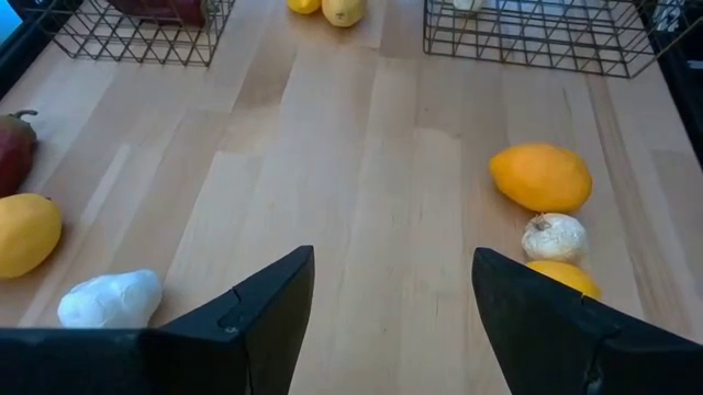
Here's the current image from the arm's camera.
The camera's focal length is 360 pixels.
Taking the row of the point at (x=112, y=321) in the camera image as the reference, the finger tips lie above it.
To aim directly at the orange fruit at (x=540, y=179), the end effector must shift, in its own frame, down.
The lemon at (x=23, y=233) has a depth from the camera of 25.6 cm.
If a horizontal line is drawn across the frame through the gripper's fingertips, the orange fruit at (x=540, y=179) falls above it.
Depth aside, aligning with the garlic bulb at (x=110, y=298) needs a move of 16.4 cm left and 7.8 cm down.
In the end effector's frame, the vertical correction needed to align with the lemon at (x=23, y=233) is 5.4 cm down.
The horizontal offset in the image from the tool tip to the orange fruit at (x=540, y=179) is 13.7 cm right.
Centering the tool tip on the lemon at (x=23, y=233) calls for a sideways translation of 25.1 cm left.
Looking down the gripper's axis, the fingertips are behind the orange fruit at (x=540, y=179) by 17.4 cm.
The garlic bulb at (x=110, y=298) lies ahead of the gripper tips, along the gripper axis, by 8.9 cm.
